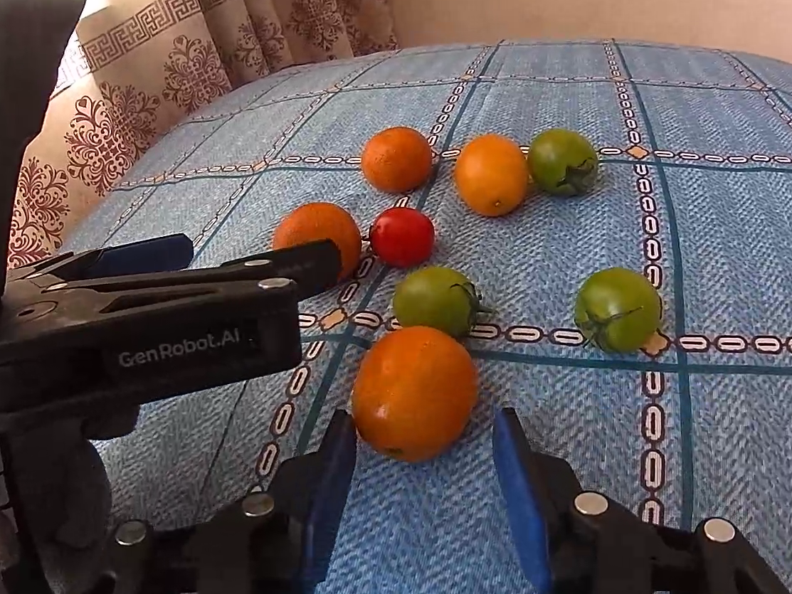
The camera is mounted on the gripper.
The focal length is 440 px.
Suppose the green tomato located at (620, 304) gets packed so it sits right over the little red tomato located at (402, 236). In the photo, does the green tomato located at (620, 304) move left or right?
left

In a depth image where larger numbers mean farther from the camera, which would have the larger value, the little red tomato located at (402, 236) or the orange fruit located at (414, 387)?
the little red tomato

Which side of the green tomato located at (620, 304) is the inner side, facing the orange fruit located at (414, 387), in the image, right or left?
left

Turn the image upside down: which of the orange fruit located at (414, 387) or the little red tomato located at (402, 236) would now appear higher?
the orange fruit

